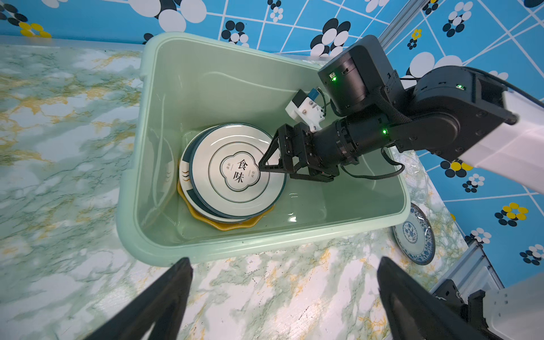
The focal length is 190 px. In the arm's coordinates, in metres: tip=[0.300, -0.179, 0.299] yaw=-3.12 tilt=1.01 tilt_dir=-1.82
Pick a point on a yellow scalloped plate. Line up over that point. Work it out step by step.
Yellow scalloped plate: pixel (223, 227)
Where the gripper would land: (216, 266)
Offset right in the image ≈ 0.002 m
Offset up in the image ≈ 0.058 m
Image right, in the arm's axes = (cos(yaw), sin(yaw)) = (cos(-3.12), sin(-3.12)) = (-1.000, -0.022)
Image up, in the arm's axes = (-sin(yaw), cos(yaw)) = (0.022, -1.000)
Move = offset right × image right + offset up × image up = 0.002 × (-1.000, -0.022) + 0.058 × (0.022, -1.000) = (-0.001, -0.058) m
New position = tip + move = (0.300, -0.179) + (-0.001, -0.058) = (0.299, -0.237) m
Length of the move = √((-0.001)² + (-0.058)²) = 0.058 m
Already lined up (within 0.02 m)? 0.058 ≥ 0.02, so no
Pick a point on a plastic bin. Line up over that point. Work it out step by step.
Plastic bin: pixel (212, 82)
Where the gripper would land: (216, 266)
Offset right in the image ≈ -0.059 m
Offset up in the image ≈ 0.241 m
Image right, in the arm's axes = (cos(yaw), sin(yaw)) = (cos(-3.12), sin(-3.12)) = (-1.000, -0.022)
Image up, in the arm's axes = (-sin(yaw), cos(yaw)) = (0.022, -1.000)
Move = offset right × image right + offset up × image up = -0.059 × (-1.000, -0.022) + 0.241 × (0.022, -1.000) = (0.064, -0.240) m
New position = tip + move = (0.300, -0.179) + (0.064, -0.240) = (0.364, -0.419) m
Length of the move = √(0.064² + (-0.240)²) = 0.248 m
Already lined up (within 0.02 m)? 0.248 ≥ 0.02, so no
